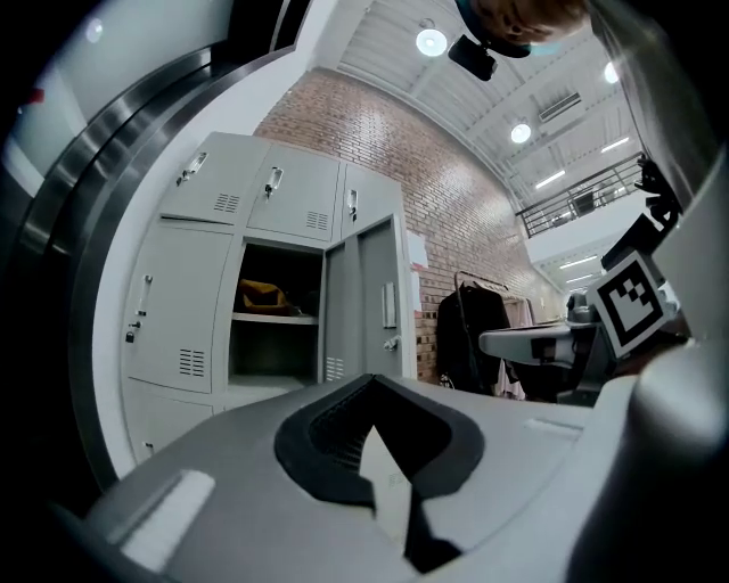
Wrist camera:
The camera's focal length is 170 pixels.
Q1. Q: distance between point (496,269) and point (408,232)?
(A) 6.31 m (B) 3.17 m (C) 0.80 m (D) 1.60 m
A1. (D) 1.60 m

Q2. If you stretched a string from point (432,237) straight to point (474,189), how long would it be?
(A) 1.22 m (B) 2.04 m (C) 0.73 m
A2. (B) 2.04 m

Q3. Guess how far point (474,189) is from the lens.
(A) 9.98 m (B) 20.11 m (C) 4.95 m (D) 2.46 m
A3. (D) 2.46 m

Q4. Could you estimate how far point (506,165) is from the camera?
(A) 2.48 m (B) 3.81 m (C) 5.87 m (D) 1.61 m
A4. (B) 3.81 m

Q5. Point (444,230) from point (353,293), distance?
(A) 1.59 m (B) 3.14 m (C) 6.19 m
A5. (A) 1.59 m

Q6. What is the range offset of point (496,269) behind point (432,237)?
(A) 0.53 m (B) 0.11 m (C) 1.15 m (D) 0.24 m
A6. (A) 0.53 m

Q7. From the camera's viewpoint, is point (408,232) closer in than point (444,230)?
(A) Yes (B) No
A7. (A) Yes

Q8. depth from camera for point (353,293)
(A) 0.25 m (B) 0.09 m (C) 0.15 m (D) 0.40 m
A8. (D) 0.40 m

